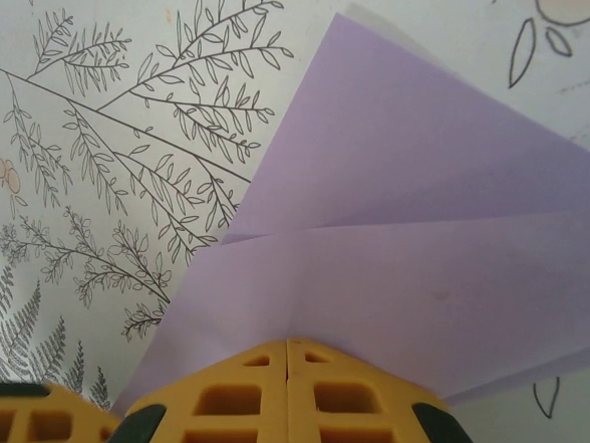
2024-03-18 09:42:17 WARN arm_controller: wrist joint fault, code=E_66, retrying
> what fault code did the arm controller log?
the logged fault code is E_66.
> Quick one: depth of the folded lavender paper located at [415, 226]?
around 7.6 cm
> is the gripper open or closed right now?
it looks closed, with the two fingers meeting in the middle.
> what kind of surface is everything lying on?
it's a white surface printed with dark line drawings of leafy branches and ferns.
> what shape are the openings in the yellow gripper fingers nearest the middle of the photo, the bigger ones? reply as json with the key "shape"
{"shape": "roughly rectangular"}
